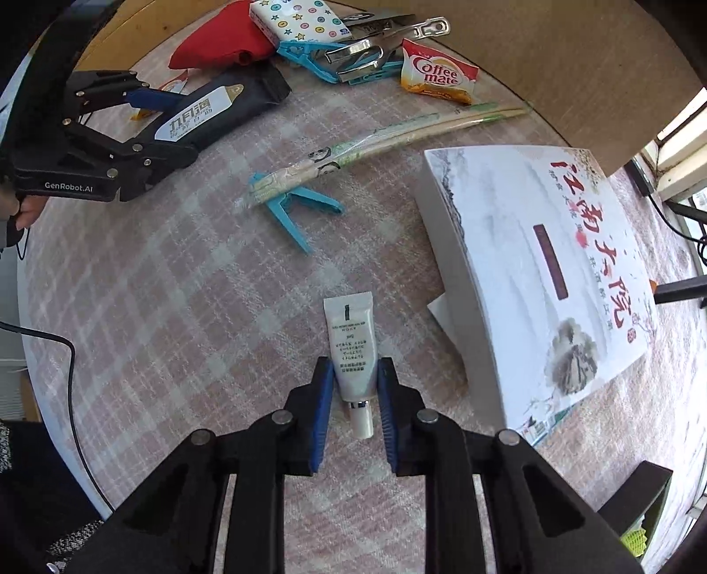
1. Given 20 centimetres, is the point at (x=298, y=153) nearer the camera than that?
Yes
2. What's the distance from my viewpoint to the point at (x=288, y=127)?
~14.7 centimetres
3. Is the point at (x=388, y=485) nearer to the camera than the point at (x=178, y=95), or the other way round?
The point at (x=388, y=485)
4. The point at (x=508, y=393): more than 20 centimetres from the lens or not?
No
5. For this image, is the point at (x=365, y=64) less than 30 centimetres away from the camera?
Yes
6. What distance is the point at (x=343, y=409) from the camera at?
~12.4 centimetres
